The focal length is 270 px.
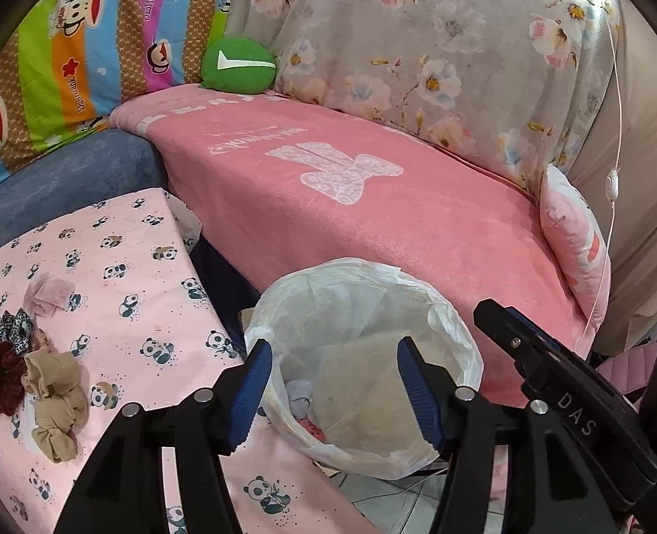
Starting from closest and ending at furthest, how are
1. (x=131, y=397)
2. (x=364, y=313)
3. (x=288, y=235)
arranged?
(x=131, y=397)
(x=364, y=313)
(x=288, y=235)

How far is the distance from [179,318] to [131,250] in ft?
0.470

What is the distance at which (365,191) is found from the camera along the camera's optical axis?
0.452 meters

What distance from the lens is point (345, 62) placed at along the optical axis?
79.8 cm

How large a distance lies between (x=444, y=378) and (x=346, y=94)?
1.085 metres

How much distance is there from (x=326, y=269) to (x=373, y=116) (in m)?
0.836

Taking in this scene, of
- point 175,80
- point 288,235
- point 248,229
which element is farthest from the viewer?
point 175,80

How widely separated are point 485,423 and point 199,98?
43.74 inches

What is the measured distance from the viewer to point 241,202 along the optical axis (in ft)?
1.499

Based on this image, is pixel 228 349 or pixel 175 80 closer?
pixel 228 349

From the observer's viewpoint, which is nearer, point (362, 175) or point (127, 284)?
point (127, 284)

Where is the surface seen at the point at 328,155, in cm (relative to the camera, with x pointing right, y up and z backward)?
(0.0, 23.6, -53.5)

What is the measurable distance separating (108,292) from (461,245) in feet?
1.697

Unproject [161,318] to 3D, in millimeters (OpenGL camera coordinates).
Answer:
(-177, -53, -241)

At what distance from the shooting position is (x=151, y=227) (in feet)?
1.096

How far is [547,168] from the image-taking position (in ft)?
1.908

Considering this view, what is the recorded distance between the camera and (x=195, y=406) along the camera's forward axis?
69 millimetres

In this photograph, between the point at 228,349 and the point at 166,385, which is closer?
the point at 166,385

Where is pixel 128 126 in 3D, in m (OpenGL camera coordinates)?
(-0.663, 0.465, -0.606)

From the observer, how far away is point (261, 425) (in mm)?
193

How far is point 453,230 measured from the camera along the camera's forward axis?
434 millimetres

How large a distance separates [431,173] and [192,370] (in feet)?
2.117

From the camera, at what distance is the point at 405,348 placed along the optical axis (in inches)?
4.32
